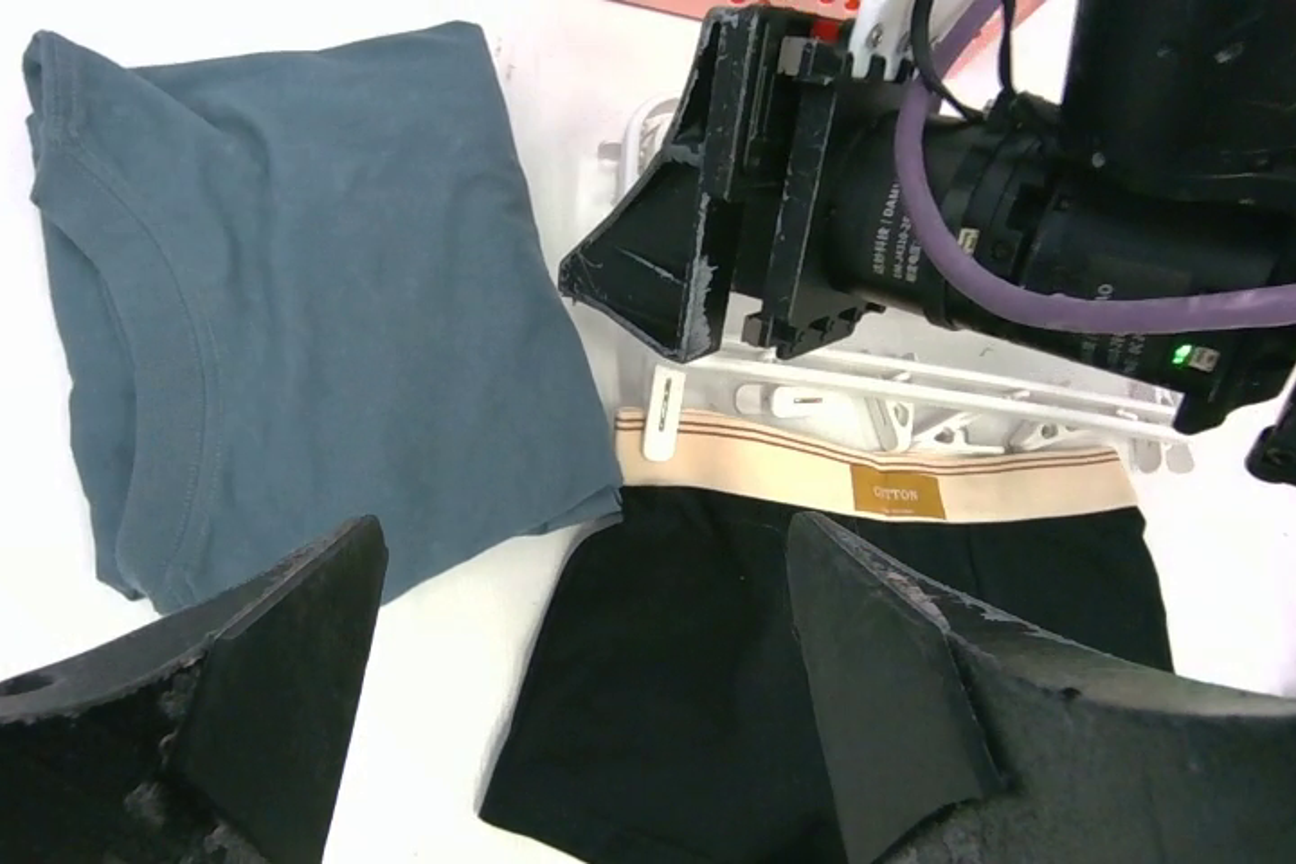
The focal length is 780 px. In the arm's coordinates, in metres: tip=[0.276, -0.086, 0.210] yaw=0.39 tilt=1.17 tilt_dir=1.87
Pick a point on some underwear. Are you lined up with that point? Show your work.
Underwear: at (659, 769)
Going straight down, the gripper lands at: (494, 601)
Gap right in the picture: about 0.072 m
Gap up in the picture: about -0.070 m
Picture right, in the arm's axes = (cos(yaw), sin(yaw)) = (cos(0.39), sin(0.39)) = (0.925, 0.380)
Picture up, in the arm's axes = (-sin(yaw), cos(yaw)) = (-0.380, 0.925)
Move = gap right * picture right + gap up * picture up = 0.072 * (0.925, 0.380) + (-0.070) * (-0.380, 0.925) = (0.093, -0.037) m
Goal = tip + move = (0.276, -0.086) + (0.093, -0.037) = (0.369, -0.123) m
Distance to move = sqrt(0.093^2 + (-0.037)^2) = 0.100 m
Lined up (within 0.02 m)? 0.100 >= 0.02, so no
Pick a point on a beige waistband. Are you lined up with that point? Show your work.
Beige waistband: at (738, 458)
Going straight down, the gripper lands at: (494, 601)
Gap right in the picture: about 0.110 m
Gap up in the picture: about 0.066 m
Picture right, in the arm's axes = (cos(yaw), sin(yaw)) = (cos(0.39), sin(0.39)) = (0.925, 0.380)
Picture up, in the arm's axes = (-sin(yaw), cos(yaw)) = (-0.380, 0.925)
Move = gap right * picture right + gap up * picture up = 0.110 * (0.925, 0.380) + 0.066 * (-0.380, 0.925) = (0.077, 0.103) m
Goal = tip + move = (0.276, -0.086) + (0.077, 0.103) = (0.353, 0.017) m
Distance to move = sqrt(0.077^2 + 0.103^2) = 0.129 m
Lined up (within 0.02 m)? 0.129 >= 0.02, so no
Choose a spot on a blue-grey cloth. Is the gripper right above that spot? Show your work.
Blue-grey cloth: at (326, 350)
Going straight down, the gripper lands at: (494, 601)
Gap right in the picture: about -0.074 m
Gap up in the picture: about 0.096 m
Picture right, in the arm's axes = (cos(yaw), sin(yaw)) = (cos(0.39), sin(0.39)) = (0.925, 0.380)
Picture up, in the arm's axes = (-sin(yaw), cos(yaw)) = (-0.380, 0.925)
Move = gap right * picture right + gap up * picture up = -0.074 * (0.925, 0.380) + 0.096 * (-0.380, 0.925) = (-0.105, 0.061) m
Goal = tip + move = (0.276, -0.086) + (-0.105, 0.061) = (0.171, -0.025) m
Distance to move = sqrt((-0.105)^2 + 0.061^2) = 0.121 m
Lined up (within 0.02 m)? 0.121 >= 0.02, so no
